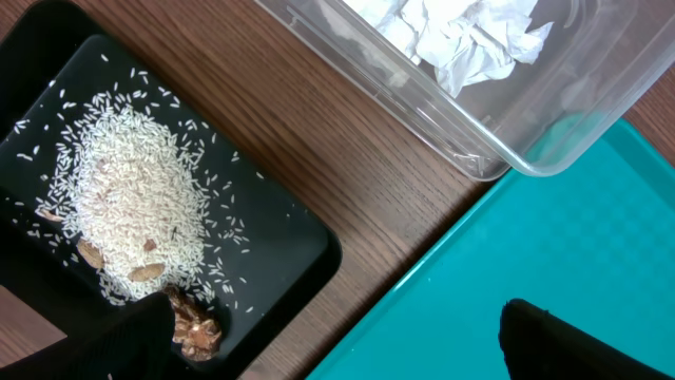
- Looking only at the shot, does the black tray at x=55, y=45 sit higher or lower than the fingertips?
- In the shot, the black tray at x=55, y=45 appears higher than the fingertips.
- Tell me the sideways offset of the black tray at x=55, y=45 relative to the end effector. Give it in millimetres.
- I need to move sideways to line up with the black tray at x=55, y=45, and the move is 209 mm to the left.
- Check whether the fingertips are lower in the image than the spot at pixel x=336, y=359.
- No.
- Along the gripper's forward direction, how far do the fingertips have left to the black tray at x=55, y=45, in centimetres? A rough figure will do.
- The black tray at x=55, y=45 lies ahead of the gripper tips, along the gripper axis, by 20 cm.
